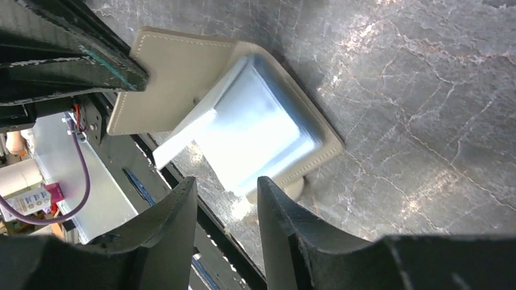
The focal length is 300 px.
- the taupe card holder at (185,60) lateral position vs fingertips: Left by 2.6 centimetres
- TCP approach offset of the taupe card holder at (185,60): 7.3 centimetres
